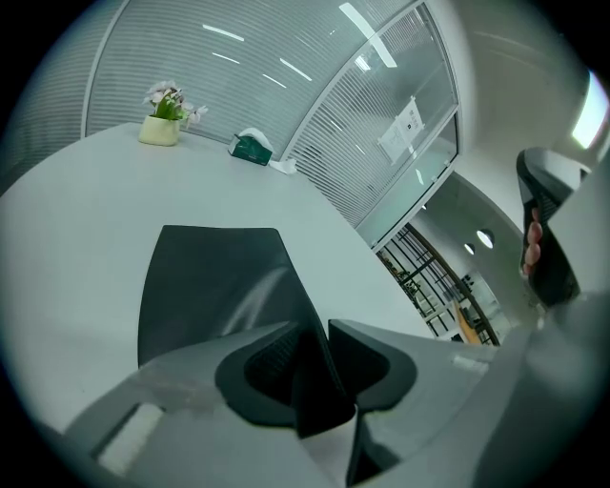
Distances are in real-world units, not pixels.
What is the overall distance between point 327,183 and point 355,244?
0.66 metres

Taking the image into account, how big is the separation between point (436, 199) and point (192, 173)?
506.2 centimetres

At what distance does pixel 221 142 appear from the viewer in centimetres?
51.0

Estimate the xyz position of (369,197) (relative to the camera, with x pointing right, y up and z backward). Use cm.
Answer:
(56.4, 45.8, -121.9)

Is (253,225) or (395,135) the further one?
(395,135)

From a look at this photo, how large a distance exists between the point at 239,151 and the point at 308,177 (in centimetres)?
49.6

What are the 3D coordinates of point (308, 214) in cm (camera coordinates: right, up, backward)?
(0.2, 9.4, -40.7)

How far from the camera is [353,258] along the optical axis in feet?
1.19

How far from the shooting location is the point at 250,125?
521 millimetres

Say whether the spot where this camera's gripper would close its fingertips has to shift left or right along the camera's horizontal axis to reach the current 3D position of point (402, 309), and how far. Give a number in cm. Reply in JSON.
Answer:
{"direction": "right", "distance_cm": 24.0}

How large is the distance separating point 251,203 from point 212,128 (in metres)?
0.56

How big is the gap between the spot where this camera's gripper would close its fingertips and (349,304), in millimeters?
138

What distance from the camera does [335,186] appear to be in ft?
3.24

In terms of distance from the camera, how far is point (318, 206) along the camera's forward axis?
52.0 cm

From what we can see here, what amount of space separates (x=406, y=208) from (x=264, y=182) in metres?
1.92

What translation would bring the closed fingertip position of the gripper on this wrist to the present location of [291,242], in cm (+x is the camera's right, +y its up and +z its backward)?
(-3.9, 6.3, -15.4)

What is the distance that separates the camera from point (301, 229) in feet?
1.06

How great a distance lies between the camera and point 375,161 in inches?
36.45

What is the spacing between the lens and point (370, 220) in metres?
1.53

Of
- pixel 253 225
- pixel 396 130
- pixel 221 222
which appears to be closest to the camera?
pixel 221 222

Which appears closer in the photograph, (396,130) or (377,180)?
(396,130)

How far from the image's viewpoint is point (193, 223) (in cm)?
16.8

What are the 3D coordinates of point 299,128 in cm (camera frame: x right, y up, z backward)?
(-4.0, 60.6, -60.4)

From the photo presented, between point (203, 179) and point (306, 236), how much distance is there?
25.8 centimetres

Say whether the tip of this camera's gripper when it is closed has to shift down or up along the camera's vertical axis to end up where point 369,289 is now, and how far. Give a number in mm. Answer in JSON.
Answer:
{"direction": "down", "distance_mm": 39}

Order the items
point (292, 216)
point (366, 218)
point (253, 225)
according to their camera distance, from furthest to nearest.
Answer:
point (366, 218), point (292, 216), point (253, 225)

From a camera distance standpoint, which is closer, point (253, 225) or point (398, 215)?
point (253, 225)
